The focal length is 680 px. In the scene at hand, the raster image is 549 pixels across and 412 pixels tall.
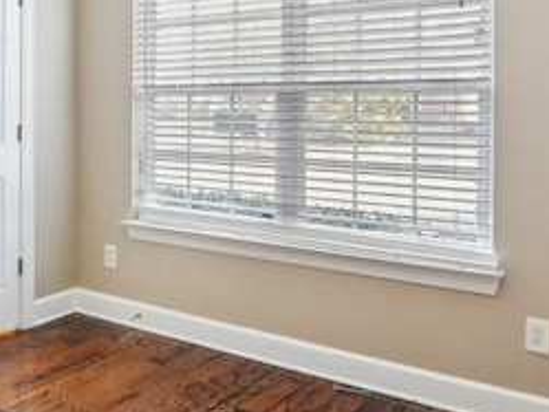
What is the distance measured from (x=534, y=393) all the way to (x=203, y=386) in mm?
1284

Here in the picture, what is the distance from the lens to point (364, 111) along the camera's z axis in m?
3.06

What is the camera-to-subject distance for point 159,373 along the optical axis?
10.5ft

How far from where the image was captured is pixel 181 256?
3631 millimetres

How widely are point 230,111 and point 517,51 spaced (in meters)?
1.32

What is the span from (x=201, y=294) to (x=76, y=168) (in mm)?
1076

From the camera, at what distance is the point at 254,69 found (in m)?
3.31

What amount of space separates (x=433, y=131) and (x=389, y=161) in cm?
23

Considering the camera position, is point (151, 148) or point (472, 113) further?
point (151, 148)

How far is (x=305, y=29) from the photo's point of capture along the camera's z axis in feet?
10.3

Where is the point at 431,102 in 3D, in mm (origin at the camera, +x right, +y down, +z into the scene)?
(622, -440, 2929)

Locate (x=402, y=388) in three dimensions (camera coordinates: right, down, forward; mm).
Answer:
(499, 743, 3124)

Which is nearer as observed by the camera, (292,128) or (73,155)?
(292,128)

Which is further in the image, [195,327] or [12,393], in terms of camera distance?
[195,327]

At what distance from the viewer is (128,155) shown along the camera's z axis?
372 centimetres

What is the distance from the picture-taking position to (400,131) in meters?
3.00

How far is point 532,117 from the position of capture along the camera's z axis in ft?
9.08

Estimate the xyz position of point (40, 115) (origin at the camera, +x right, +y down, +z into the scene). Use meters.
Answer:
(-1.31, -0.50, 3.61)

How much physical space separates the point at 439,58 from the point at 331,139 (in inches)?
22.9

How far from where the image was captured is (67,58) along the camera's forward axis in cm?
374

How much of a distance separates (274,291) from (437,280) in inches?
30.1
